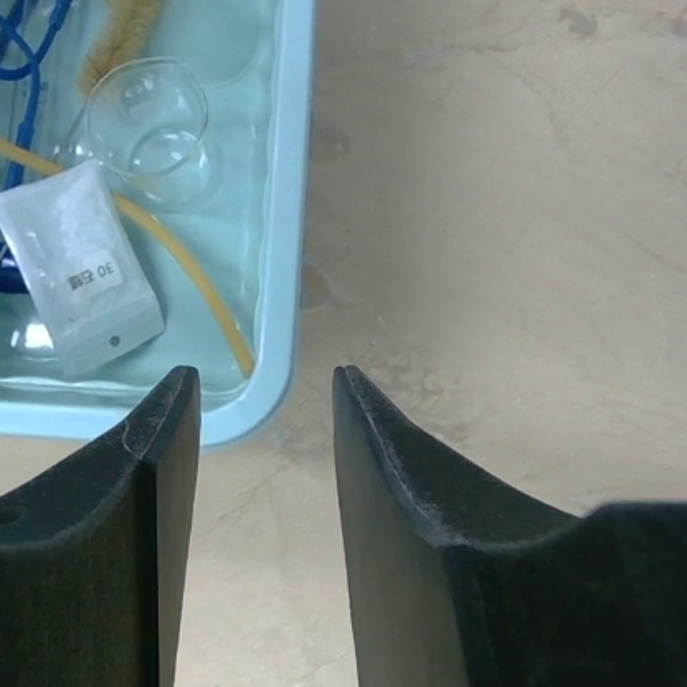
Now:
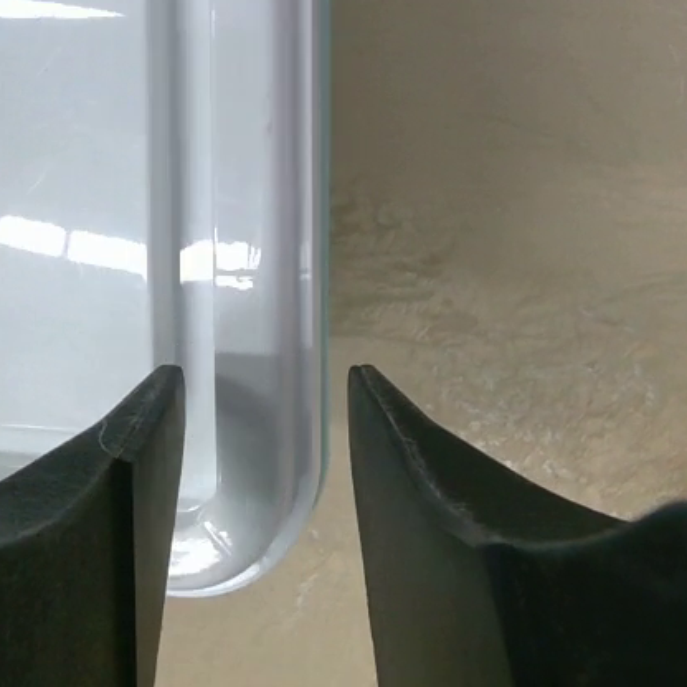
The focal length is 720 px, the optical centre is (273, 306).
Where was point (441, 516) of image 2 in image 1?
on the gripper
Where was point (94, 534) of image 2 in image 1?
on the gripper
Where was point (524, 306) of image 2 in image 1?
[524, 481]
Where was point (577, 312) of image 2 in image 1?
[563, 496]
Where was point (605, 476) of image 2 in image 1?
hidden
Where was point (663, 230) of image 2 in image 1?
[636, 446]
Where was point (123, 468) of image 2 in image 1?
on the gripper
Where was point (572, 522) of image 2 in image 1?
on the gripper
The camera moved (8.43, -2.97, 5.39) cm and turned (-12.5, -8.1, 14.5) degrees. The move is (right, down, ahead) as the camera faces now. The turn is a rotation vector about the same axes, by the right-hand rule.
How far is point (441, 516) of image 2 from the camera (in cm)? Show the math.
Match in image 1: it moves with the camera, so can't triangulate
Estimated depth ≈ 7.3 cm
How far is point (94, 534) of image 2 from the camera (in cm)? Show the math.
Match in image 1: it moves with the camera, so can't triangulate
Estimated depth ≈ 7.6 cm
